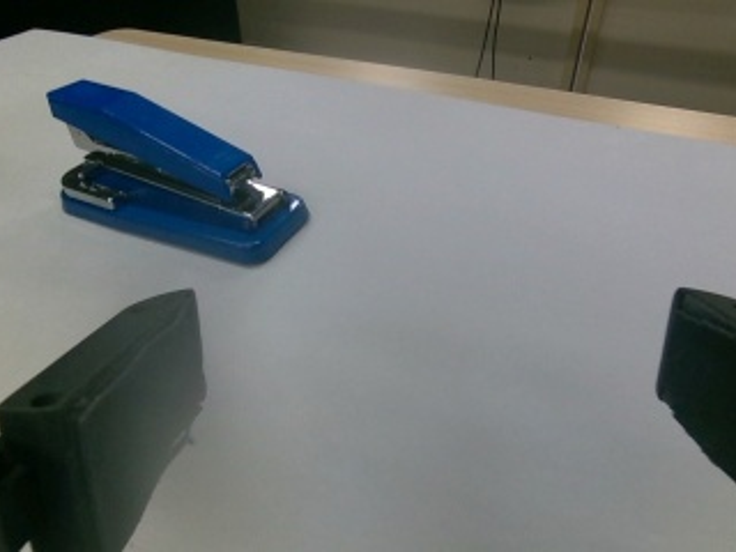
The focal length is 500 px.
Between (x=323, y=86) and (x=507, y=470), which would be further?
(x=323, y=86)

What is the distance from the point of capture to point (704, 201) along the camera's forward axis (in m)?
0.251

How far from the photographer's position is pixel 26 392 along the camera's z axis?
0.202 ft

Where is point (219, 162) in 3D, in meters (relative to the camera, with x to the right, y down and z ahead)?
(-0.067, -0.052, 0.228)

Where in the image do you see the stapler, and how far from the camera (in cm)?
(175, 173), 23.4 cm

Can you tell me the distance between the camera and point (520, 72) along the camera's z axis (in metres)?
1.357

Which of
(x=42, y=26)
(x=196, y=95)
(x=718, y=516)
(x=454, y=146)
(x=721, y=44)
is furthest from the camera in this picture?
(x=721, y=44)

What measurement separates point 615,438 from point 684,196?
16.2 centimetres

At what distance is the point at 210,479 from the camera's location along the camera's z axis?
0.155 meters

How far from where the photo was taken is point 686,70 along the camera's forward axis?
1201 millimetres

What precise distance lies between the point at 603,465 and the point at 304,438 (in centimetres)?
9.4

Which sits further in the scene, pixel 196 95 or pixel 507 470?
pixel 196 95

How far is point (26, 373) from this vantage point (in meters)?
0.191

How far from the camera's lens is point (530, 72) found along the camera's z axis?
1.349 m

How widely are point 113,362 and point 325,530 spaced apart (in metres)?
0.098

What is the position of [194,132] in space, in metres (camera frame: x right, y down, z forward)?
(-0.081, -0.068, 0.237)

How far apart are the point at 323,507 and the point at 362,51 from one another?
4.958ft

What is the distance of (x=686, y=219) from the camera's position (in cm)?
24.0
